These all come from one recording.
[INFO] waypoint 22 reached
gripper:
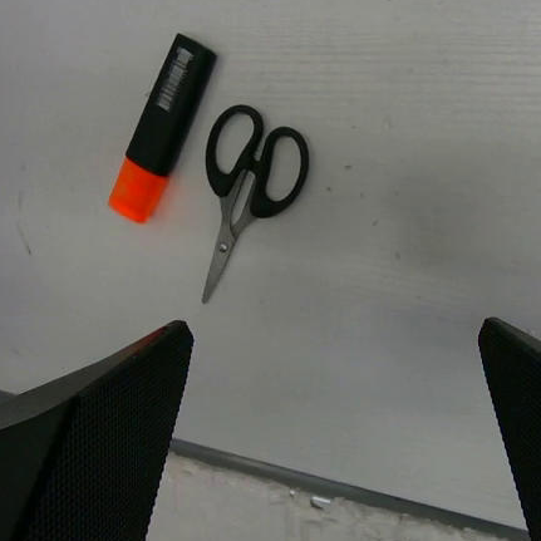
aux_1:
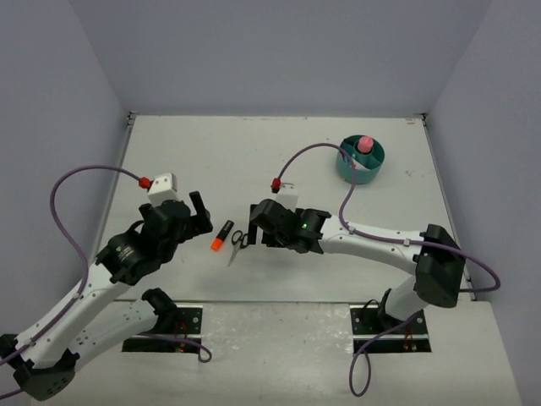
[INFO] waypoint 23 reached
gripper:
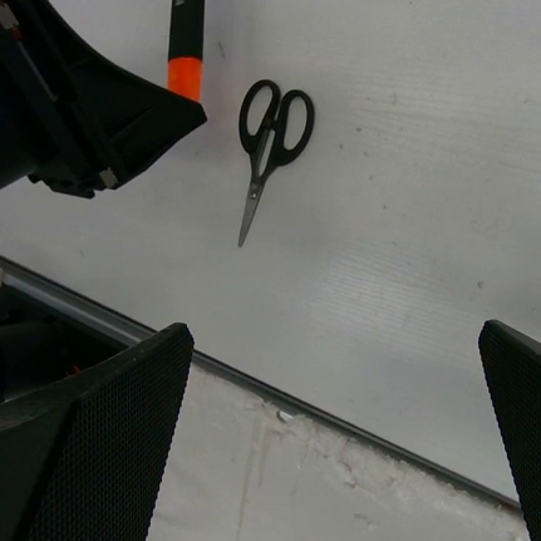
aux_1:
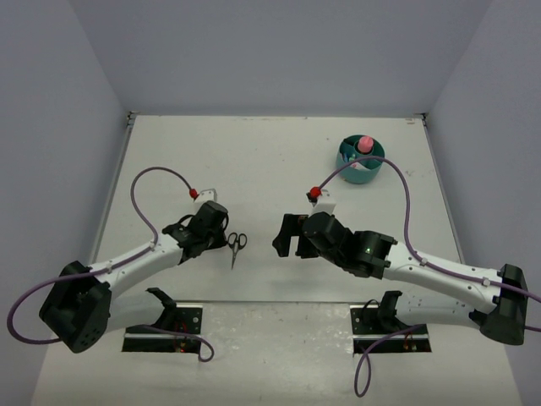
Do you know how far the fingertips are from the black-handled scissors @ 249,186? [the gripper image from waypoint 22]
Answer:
5.6 in
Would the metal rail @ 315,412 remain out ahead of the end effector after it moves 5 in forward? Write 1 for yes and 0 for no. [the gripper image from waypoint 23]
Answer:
0
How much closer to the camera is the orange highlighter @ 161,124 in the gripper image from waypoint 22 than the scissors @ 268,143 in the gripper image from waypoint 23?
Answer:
3.2 in
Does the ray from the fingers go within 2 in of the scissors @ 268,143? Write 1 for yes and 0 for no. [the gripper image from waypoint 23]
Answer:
0
